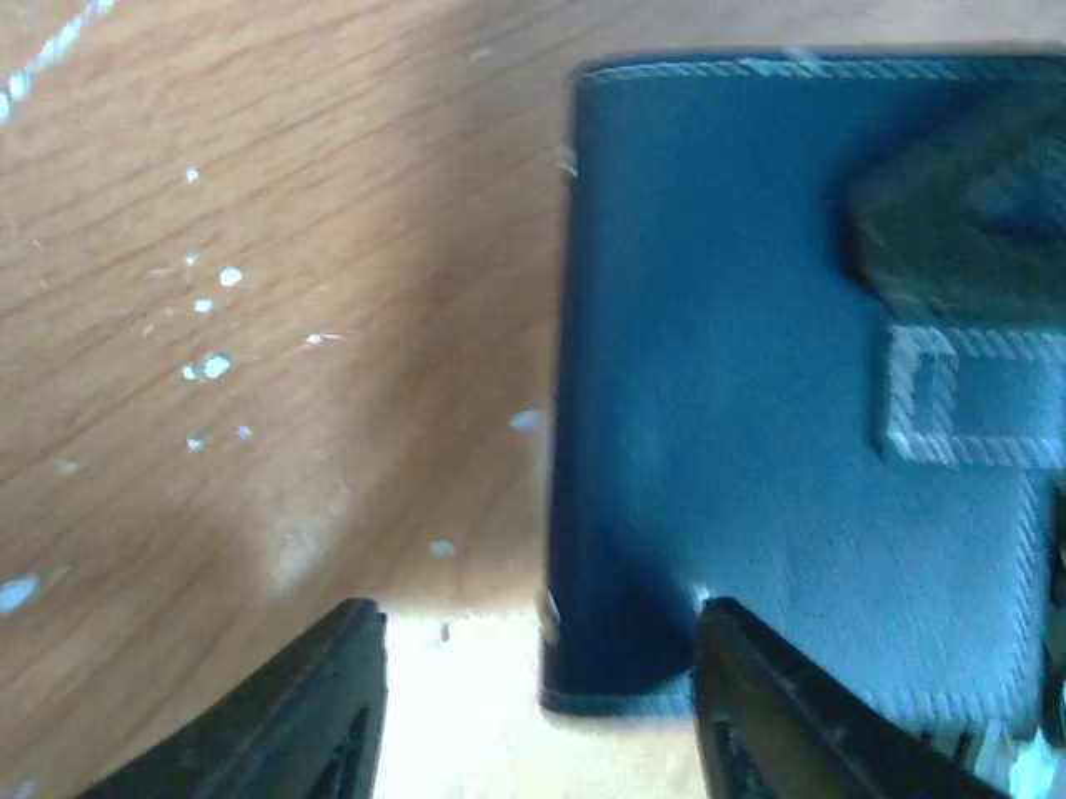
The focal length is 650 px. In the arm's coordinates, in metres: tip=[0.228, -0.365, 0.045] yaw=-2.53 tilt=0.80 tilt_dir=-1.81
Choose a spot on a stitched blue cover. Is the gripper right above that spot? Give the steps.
Stitched blue cover: pixel (860, 525)
Going straight down, the gripper lands at: (536, 640)
Offset right in the picture ≈ 0.042 m
Offset up in the picture ≈ 0.016 m
Picture right, in the arm's axes = (cos(yaw), sin(yaw)) = (cos(-2.53), sin(-2.53)) = (-0.819, -0.574)
Picture up, in the arm's axes = (-sin(yaw), cos(yaw)) = (0.574, -0.819)
Move = offset right · picture right + offset up · picture up = 0.042 · (-0.819, -0.574) + 0.016 · (0.574, -0.819) = (-0.025, -0.037) m
Goal = tip + move = (0.228, -0.365) + (-0.025, -0.037) = (0.203, -0.402) m
Length of the move = √((-0.025)² + (-0.037)²) = 0.045 m
Lined up (within 0.02 m)? 0.045 ≥ 0.02, so no
